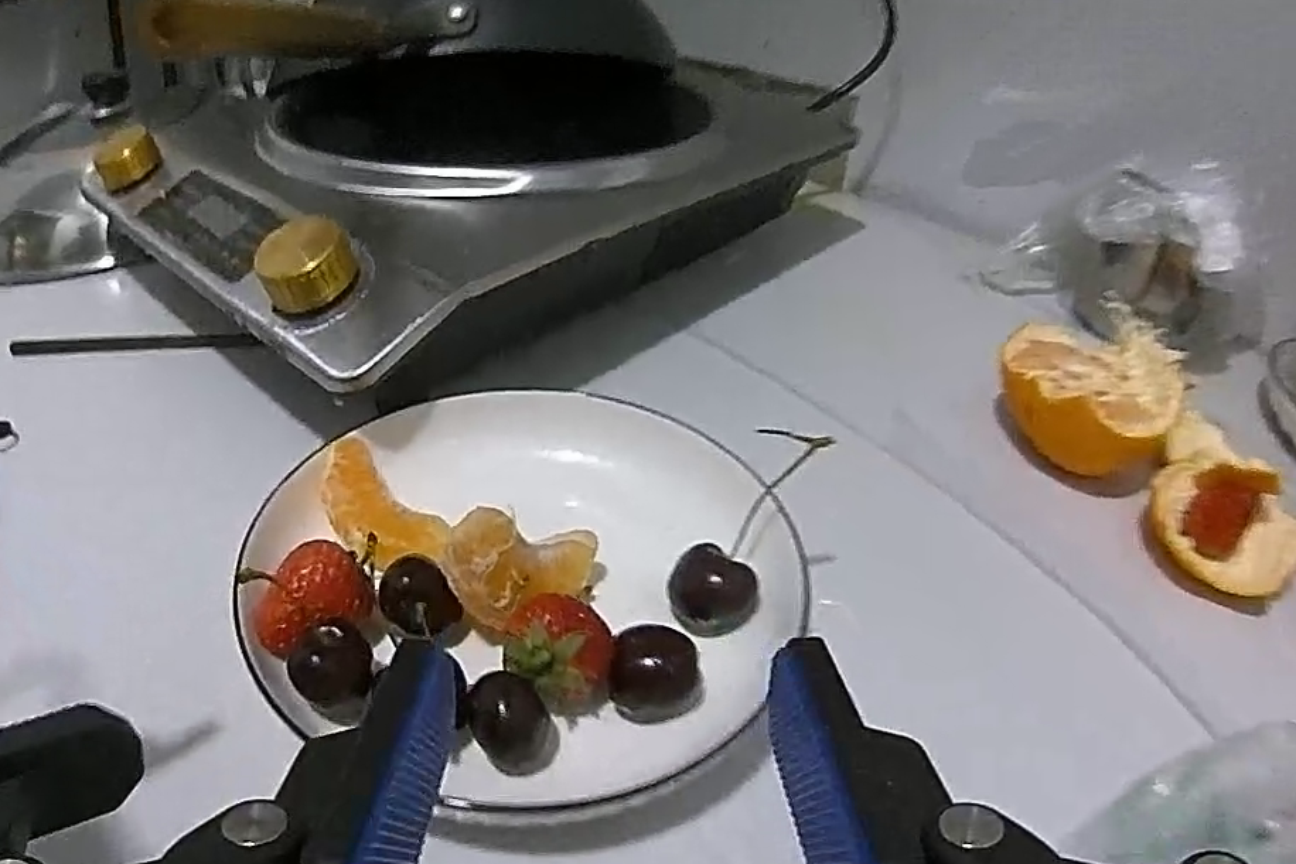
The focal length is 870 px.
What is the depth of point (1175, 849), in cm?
17.4
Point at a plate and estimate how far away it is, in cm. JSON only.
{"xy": [626, 471], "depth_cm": 33.1}
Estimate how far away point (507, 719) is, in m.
0.228
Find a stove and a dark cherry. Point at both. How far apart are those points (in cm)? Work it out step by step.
Stove: at (413, 260), depth ≈ 34.2 cm
Dark cherry: at (712, 593), depth ≈ 27.4 cm
Offset in the image plane ≈ 16.4 cm
Depth offset = 34.2 - 27.4 = 6.8 cm
Straight-line distance = sqrt(offset in the image plane^2 + depth offset^2) = sqrt(16.4^2 + 6.8^2) = 17.8 cm
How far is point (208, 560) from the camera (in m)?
0.306
